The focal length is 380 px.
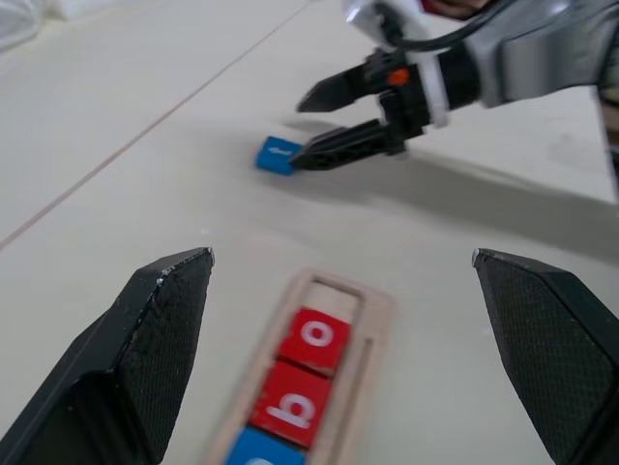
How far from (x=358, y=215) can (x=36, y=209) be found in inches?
8.35

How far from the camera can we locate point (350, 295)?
0.735ft

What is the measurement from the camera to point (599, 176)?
0.34 m

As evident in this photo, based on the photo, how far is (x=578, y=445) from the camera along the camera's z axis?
0.06 metres

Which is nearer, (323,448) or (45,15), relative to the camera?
(323,448)

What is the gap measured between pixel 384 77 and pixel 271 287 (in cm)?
15.8

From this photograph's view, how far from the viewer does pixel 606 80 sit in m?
0.23

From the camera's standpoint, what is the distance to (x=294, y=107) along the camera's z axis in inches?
13.80

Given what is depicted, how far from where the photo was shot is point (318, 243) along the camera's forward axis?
25.1 cm

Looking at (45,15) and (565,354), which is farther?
(45,15)

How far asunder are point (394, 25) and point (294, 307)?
182mm

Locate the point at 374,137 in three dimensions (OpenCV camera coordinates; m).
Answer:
(0.045, -0.067, 0.262)

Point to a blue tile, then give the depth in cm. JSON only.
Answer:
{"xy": [255, 451], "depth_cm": 16.2}

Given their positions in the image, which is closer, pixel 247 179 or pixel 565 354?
pixel 565 354

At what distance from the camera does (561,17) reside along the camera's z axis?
0.21 metres

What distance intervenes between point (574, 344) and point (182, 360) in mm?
73

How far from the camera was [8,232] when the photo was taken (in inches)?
9.00

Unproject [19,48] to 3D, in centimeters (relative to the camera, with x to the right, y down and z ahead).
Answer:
(-29.1, -18.7, 37.9)
